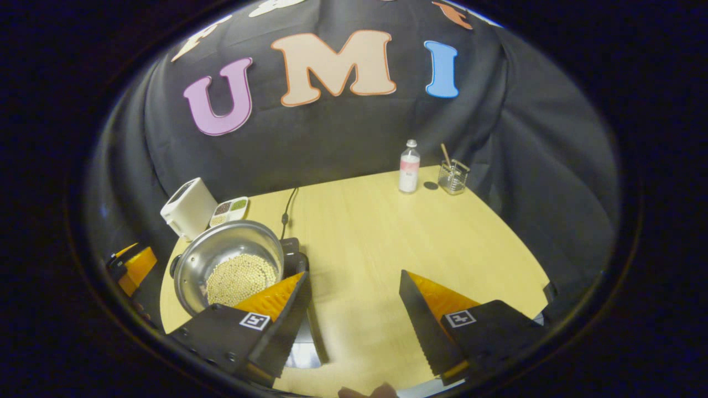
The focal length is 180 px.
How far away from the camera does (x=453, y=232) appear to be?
0.44 m

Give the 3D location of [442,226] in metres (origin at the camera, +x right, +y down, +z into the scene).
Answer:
(0.251, 0.077, 0.465)

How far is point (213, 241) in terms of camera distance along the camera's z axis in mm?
290

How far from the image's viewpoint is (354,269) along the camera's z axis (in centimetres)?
38.4

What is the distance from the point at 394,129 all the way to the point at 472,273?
0.59 metres

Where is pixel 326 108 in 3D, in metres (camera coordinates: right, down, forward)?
(-0.090, -0.344, 0.492)

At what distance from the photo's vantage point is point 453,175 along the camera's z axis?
1.765 ft

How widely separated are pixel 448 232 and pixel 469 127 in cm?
59.0

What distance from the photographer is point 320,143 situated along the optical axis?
0.58m

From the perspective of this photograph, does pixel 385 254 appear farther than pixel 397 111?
No

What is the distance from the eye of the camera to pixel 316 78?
404 mm

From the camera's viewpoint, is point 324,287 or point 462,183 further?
point 462,183

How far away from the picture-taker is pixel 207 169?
48.7cm

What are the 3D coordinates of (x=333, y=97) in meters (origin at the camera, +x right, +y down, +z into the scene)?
(-0.066, -0.378, 0.467)

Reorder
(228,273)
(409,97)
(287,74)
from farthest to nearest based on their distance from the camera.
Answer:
1. (409,97)
2. (287,74)
3. (228,273)

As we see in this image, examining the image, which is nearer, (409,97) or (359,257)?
(359,257)

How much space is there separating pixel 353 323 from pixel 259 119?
2.202 feet

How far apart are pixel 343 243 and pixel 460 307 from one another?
0.39 meters

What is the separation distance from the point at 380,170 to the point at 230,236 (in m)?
0.60

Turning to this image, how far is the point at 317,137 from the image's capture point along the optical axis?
56.0 centimetres

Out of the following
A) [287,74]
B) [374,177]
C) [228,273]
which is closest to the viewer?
[228,273]

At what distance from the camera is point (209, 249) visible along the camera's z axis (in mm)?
283

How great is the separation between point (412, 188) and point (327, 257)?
379 millimetres
